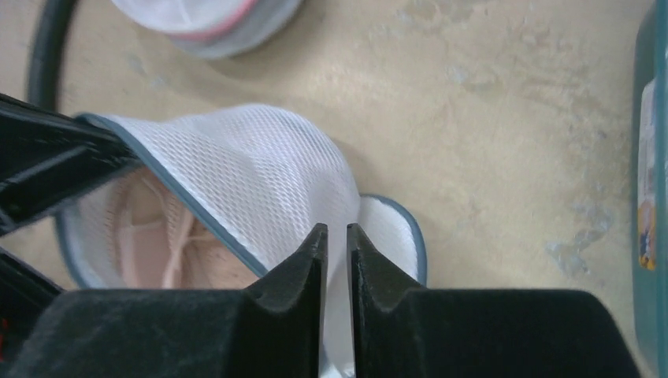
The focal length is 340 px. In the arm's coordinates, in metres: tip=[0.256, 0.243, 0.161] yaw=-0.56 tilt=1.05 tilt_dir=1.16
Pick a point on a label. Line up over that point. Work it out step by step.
Label: at (647, 118)
Spot straight below the gripper: (383, 234)
Gap right in the image ≈ 0.184 m
Gap up in the image ≈ 0.076 m
Image right, in the arm's axes = (cos(yaw), sin(yaw)) = (cos(-0.56), sin(-0.56)) = (0.847, -0.531)
Image up, in the arm's axes = (-sin(yaw), cos(yaw)) = (0.531, 0.847)
Move = gap right × image right + gap up × image up = 0.184 × (0.847, -0.531) + 0.076 × (0.531, 0.847) = (0.196, -0.033) m
New position = tip + move = (0.256, 0.243) + (0.196, -0.033) = (0.452, 0.210) m
Distance to move = √(0.196² + (-0.033)²) = 0.199 m
Already lined up (within 0.02 m)? 0.199 ≥ 0.02, so no
